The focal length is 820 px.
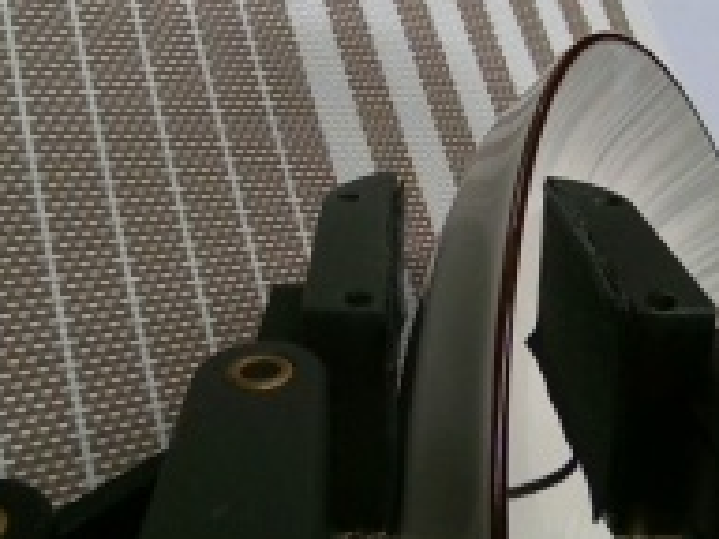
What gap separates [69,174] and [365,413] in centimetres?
9.2

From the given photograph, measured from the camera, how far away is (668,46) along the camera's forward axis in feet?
0.901

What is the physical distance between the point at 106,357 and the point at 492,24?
0.145 metres

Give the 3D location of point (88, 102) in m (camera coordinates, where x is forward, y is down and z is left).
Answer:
(0.156, -0.032, 0.052)

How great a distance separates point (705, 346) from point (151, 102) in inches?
4.78

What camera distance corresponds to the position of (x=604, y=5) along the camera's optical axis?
0.262m

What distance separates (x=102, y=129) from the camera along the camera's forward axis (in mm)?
156

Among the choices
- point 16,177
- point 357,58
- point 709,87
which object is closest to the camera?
point 16,177

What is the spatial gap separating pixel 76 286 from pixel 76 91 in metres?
0.039

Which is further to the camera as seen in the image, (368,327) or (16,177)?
(16,177)

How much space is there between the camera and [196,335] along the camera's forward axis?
0.152 meters

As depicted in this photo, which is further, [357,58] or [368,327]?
[357,58]

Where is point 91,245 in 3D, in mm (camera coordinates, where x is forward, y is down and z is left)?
(147, -5, 47)

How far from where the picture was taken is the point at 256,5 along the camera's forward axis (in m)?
0.185

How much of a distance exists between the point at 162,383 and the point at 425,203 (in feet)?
0.248

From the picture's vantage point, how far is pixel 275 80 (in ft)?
0.592

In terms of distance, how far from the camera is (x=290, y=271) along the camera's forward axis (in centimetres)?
16.6

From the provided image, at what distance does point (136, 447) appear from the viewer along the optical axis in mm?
141

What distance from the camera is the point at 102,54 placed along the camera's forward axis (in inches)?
6.33

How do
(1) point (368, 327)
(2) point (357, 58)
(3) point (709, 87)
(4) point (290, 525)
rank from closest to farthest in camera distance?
(4) point (290, 525) < (1) point (368, 327) < (2) point (357, 58) < (3) point (709, 87)

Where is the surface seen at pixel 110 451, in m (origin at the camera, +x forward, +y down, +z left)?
(0.138, 0.029, 0.041)

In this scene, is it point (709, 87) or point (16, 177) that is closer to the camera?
point (16, 177)

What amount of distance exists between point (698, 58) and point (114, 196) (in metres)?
0.221
